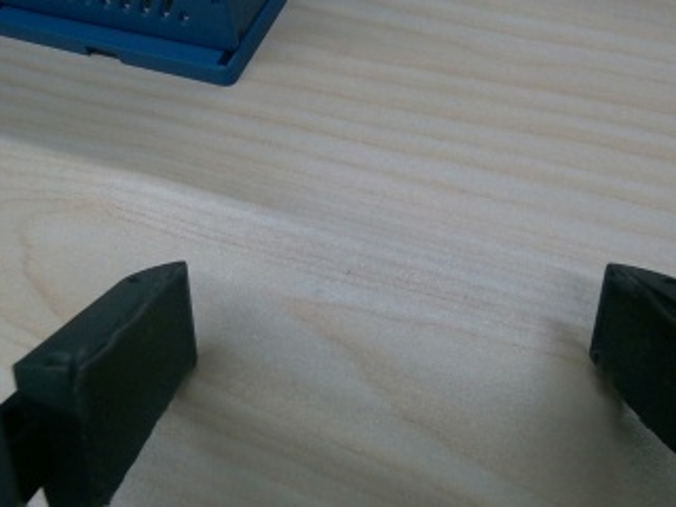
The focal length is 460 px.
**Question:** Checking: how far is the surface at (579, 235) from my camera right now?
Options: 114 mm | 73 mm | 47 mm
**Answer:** 114 mm

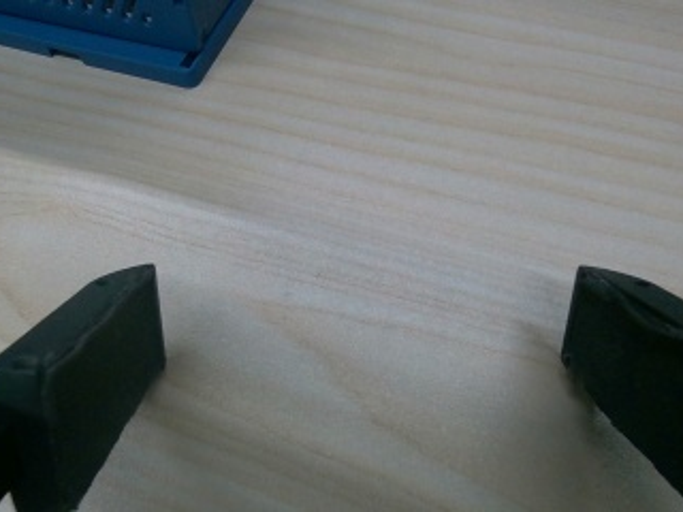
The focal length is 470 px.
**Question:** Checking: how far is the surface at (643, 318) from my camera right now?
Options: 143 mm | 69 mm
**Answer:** 69 mm

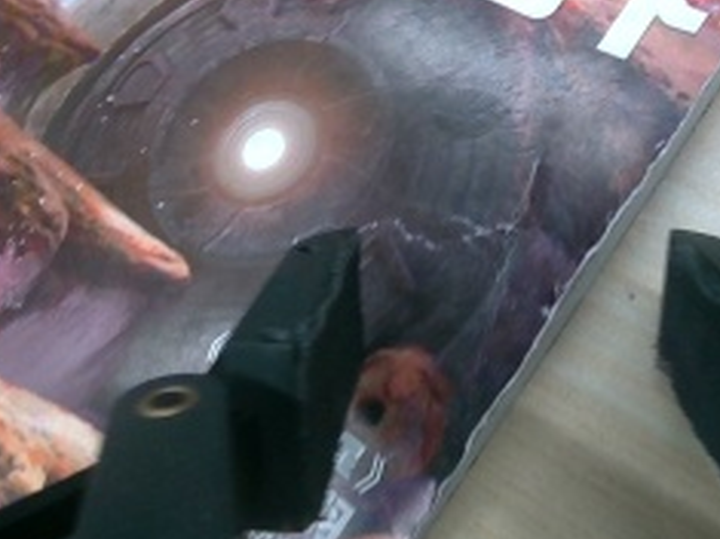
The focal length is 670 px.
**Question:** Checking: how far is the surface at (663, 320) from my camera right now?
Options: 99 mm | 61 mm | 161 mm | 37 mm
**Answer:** 99 mm

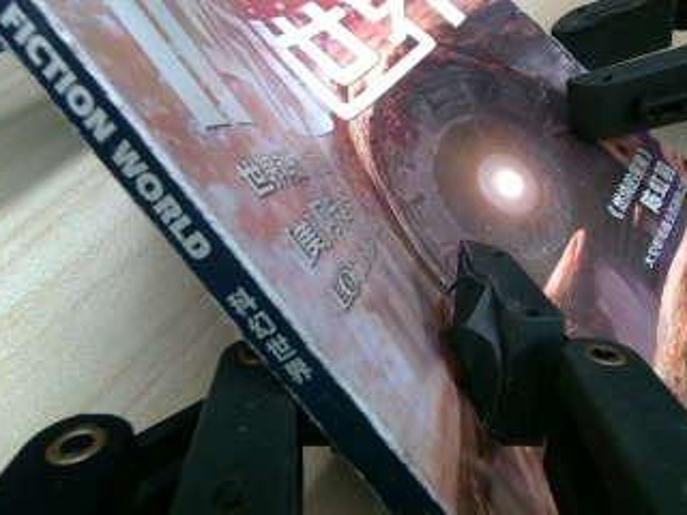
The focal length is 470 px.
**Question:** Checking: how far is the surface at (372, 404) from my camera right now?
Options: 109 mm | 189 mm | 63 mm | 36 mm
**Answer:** 63 mm

